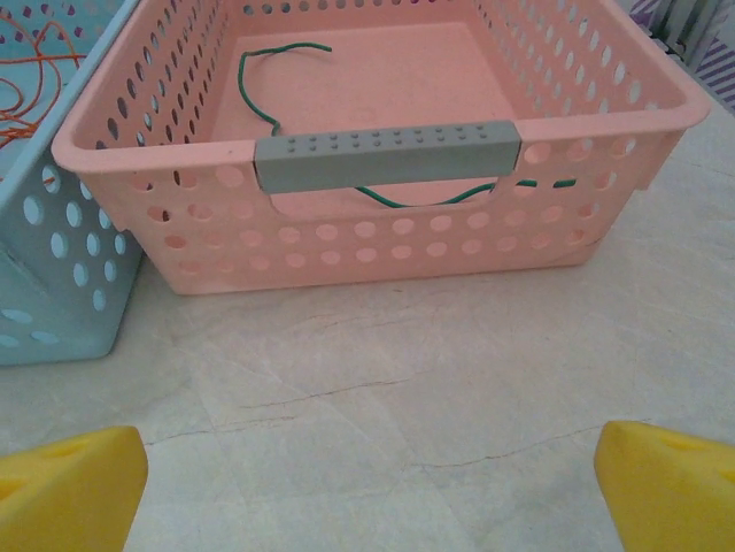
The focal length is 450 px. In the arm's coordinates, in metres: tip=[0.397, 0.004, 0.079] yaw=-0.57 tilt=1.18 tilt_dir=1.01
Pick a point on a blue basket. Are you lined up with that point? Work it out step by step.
Blue basket: at (67, 267)
Where the gripper would land if lowered vertically: (373, 527)
Offset right in the image ≈ -0.103 m
Offset up in the image ≈ 0.070 m
Image right, in the arm's axes = (cos(yaw), sin(yaw)) = (cos(-0.57), sin(-0.57)) = (0.842, -0.540)
Image up, in the arm's axes = (-sin(yaw), cos(yaw)) = (0.540, 0.842)
Move = offset right · image right + offset up · image up = -0.103 · (0.842, -0.540) + 0.070 · (0.540, 0.842) = (-0.049, 0.115) m
New position = tip + move = (0.397, 0.004) + (-0.049, 0.115) = (0.348, 0.119) m
Length of the move = √((-0.049)² + 0.115²) = 0.125 m
Lined up (within 0.02 m)? 0.125 ≥ 0.02, so no
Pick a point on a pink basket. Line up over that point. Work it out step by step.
Pink basket: at (565, 102)
Where the gripper would land if lowered vertically: (373, 527)
Offset right in the image ≈ 0.099 m
Offset up in the image ≈ 0.177 m
Image right, in the arm's axes = (cos(yaw), sin(yaw)) = (cos(-0.57), sin(-0.57)) = (0.842, -0.540)
Image up, in the arm's axes = (-sin(yaw), cos(yaw)) = (0.540, 0.842)
Move = offset right · image right + offset up · image up = 0.099 · (0.842, -0.540) + 0.177 · (0.540, 0.842) = (0.179, 0.096) m
New position = tip + move = (0.397, 0.004) + (0.179, 0.096) = (0.576, 0.100) m
Length of the move = √(0.179² + 0.096²) = 0.203 m
Lined up before moving (within 0.02 m)? 0.203 ≥ 0.02, so no
